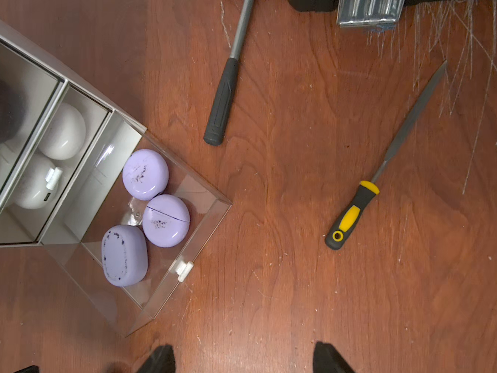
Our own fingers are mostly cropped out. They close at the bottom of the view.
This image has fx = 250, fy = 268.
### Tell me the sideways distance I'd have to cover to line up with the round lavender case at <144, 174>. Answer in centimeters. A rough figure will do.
11cm to the left, approximately.

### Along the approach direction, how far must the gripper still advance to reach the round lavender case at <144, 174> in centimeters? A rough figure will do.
Around 18cm to go.

